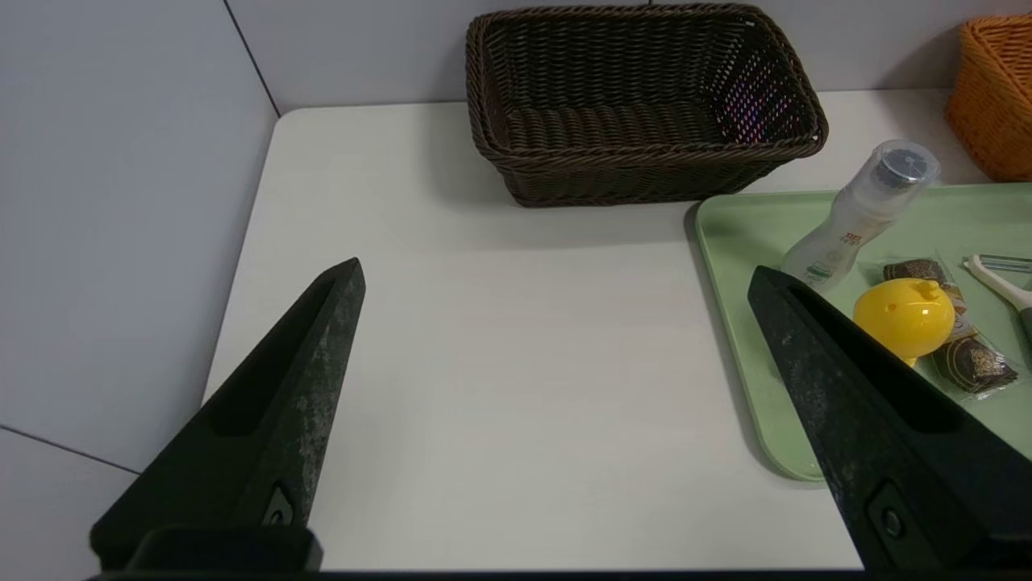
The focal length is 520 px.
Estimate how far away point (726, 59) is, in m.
0.534
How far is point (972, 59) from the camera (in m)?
0.513
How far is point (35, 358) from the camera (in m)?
0.274
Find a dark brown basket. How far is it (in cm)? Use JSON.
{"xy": [642, 103], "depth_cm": 57.2}
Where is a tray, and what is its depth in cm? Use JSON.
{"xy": [965, 220], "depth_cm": 50.1}
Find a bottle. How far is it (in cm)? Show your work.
Pixel: (897, 172)
Endpoints: (838, 194), (880, 233)
Span in the image = √((880 − 838)² + (233 − 194)²) = 57 px
Real span ≈ 4.0 cm
Depth = focal length × real span / span in the image = 520 × 4.0 / 57 = 36.5 cm
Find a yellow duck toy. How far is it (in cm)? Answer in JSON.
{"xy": [905, 315], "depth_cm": 32.2}
